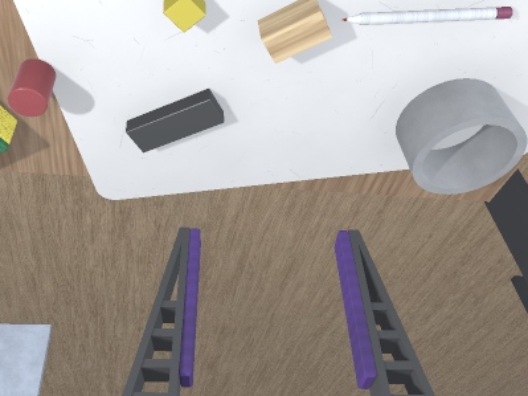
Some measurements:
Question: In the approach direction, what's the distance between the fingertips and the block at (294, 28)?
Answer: 22.9 centimeters

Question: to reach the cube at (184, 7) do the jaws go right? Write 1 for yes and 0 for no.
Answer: 0

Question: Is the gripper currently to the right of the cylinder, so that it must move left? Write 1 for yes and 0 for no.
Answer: 1

